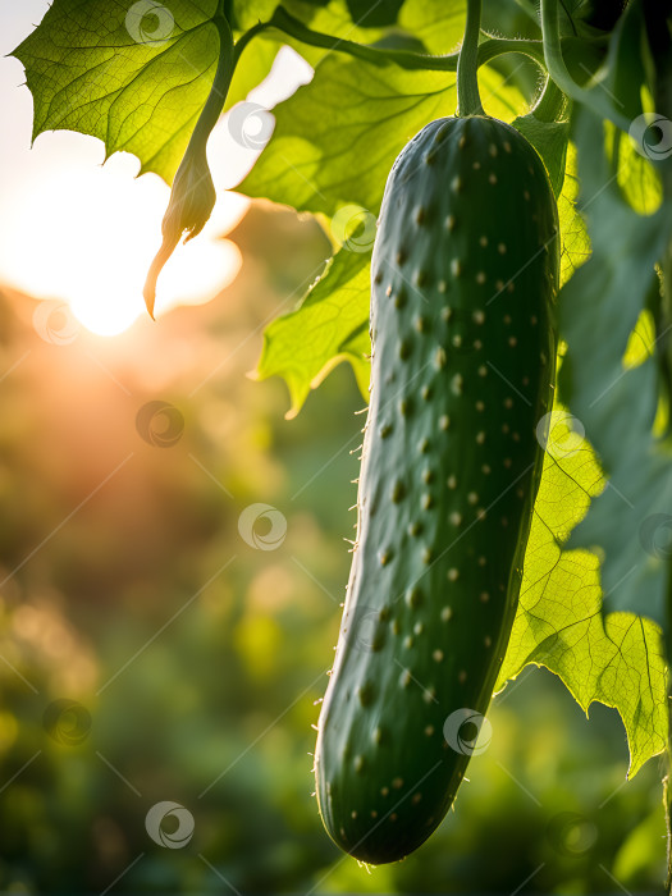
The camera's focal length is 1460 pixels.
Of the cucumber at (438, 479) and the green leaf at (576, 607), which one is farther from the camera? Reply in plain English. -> Farther: the green leaf
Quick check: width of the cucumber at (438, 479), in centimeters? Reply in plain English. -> Looks like 3.7 cm.
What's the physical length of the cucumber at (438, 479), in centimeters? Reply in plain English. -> Estimated 15.8 cm.
